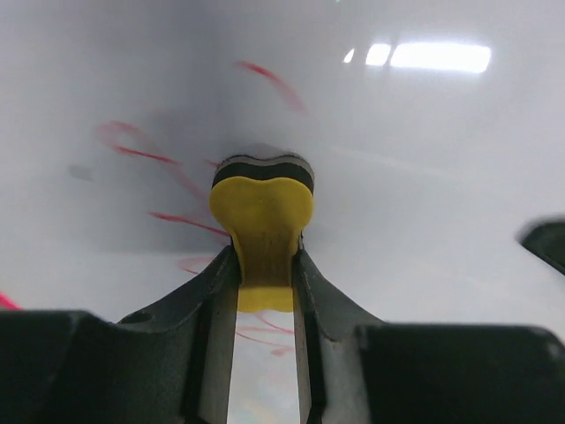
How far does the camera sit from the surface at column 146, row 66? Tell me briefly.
Around 11.1 centimeters.

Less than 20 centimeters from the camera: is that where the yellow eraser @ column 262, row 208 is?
Yes.

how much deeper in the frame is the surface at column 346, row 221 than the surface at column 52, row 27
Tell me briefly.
by 4.7 centimeters

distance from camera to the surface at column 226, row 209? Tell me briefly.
Approximately 12.3 centimeters.

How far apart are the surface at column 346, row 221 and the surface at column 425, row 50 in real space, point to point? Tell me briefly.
7.3 centimeters or so.

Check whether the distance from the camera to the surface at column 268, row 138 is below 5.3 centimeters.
No.

